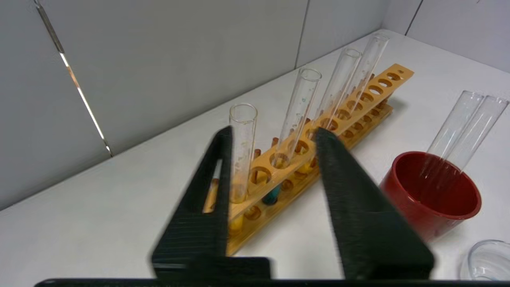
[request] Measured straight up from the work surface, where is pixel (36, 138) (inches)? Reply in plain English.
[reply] Its height is 2.7 inches.
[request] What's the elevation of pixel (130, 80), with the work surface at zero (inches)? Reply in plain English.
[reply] It's 3.9 inches up.
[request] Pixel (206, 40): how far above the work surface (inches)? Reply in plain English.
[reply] Its height is 4.7 inches.
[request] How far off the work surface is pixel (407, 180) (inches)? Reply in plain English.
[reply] Its height is 2.1 inches.
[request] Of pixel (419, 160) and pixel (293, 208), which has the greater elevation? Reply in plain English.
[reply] Pixel (419, 160) is higher.
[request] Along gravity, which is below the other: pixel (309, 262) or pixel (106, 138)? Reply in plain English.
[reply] It's pixel (309, 262).
